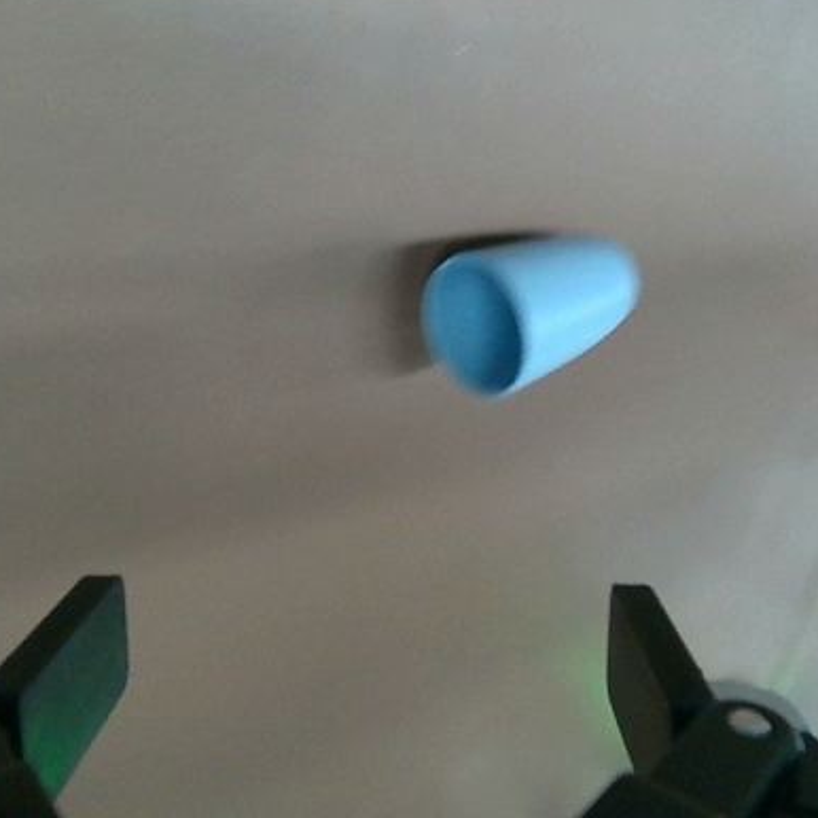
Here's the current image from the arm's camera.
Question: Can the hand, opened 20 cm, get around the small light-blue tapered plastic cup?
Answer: Yes

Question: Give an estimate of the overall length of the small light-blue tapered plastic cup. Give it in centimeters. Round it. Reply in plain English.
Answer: Looks like 13 cm.

